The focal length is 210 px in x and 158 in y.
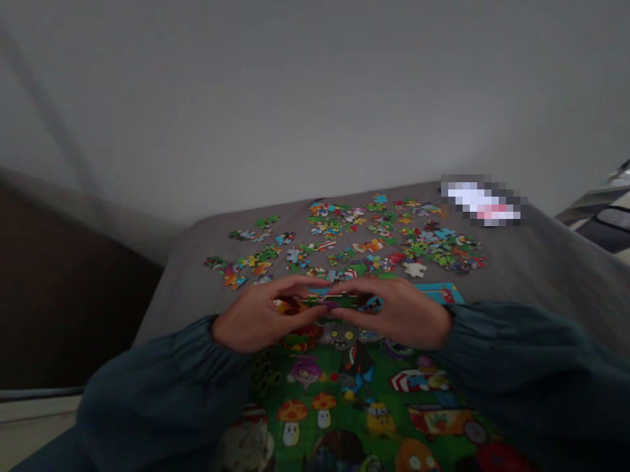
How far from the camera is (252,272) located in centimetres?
35.5

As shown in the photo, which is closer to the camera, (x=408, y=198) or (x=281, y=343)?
(x=281, y=343)

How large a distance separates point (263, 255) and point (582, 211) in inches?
76.32

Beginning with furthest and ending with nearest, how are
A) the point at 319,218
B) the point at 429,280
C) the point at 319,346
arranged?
the point at 319,218 → the point at 429,280 → the point at 319,346

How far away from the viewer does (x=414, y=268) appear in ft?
1.045

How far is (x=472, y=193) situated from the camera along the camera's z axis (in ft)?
1.385

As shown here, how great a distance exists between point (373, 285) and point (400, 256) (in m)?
0.161

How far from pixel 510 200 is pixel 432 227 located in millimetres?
166

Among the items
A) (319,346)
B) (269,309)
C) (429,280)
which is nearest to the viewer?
(269,309)

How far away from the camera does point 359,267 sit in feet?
1.095

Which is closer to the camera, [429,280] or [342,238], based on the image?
[429,280]

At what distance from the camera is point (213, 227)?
1.482 ft

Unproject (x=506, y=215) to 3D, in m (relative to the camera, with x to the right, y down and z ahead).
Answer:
(0.365, -0.053, 0.374)

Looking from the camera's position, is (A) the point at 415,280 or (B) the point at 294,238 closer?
(A) the point at 415,280

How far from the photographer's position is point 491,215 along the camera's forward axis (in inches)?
15.43

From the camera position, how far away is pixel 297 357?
24.6cm

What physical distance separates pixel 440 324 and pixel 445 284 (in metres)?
0.142

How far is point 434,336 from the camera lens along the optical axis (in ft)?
0.567

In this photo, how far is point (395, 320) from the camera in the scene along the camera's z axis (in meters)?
0.187

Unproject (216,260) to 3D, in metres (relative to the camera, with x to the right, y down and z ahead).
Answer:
(-0.170, 0.058, 0.380)

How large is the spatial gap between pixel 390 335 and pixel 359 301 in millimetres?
52

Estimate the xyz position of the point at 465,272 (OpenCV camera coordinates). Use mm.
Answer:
(227, 73, 301)

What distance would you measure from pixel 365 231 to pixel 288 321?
253 millimetres
